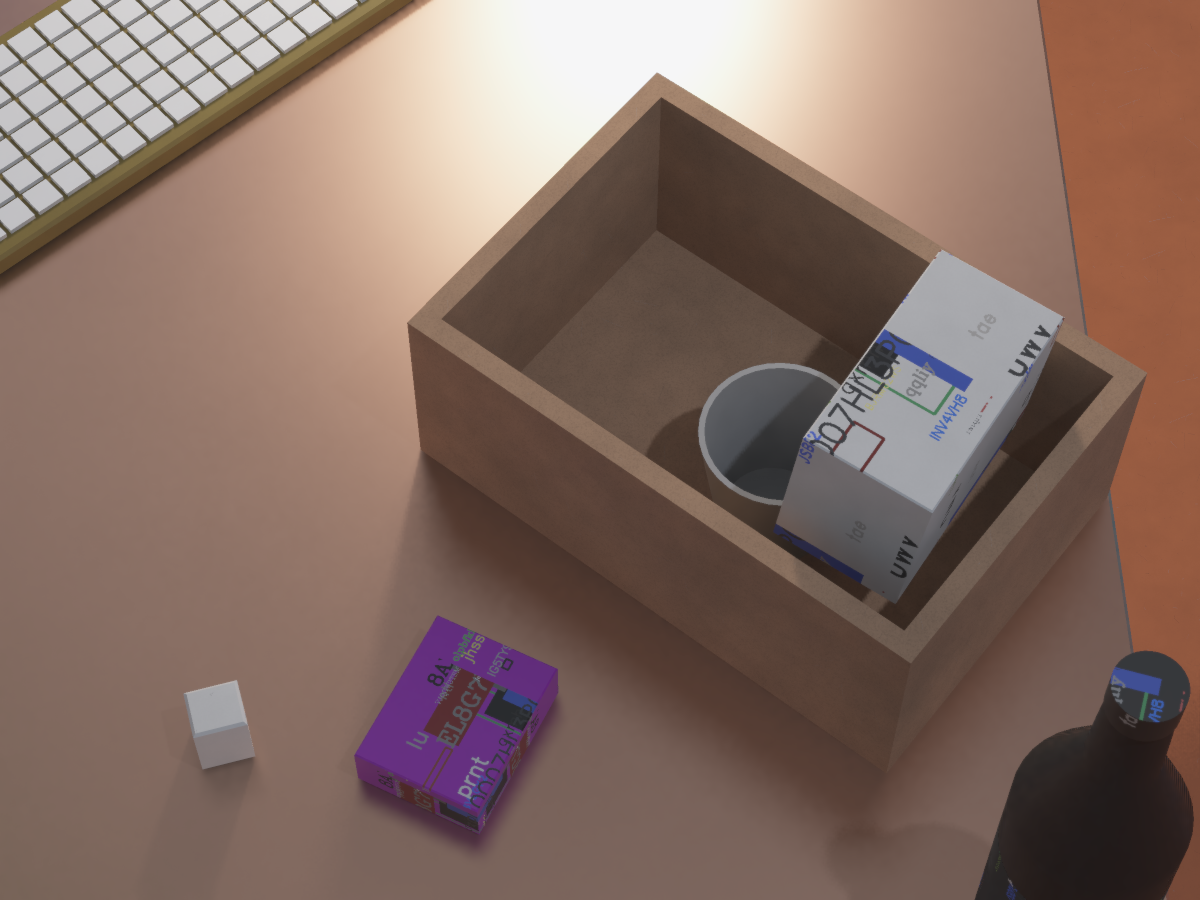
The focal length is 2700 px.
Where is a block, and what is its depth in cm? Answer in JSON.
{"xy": [219, 724], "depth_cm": 129.8}
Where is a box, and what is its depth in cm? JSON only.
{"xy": [457, 724], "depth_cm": 131.0}
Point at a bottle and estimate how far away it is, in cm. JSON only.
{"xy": [1100, 799], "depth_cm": 106.9}
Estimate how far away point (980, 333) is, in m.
1.267
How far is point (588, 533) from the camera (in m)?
1.358
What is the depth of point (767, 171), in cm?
137.8
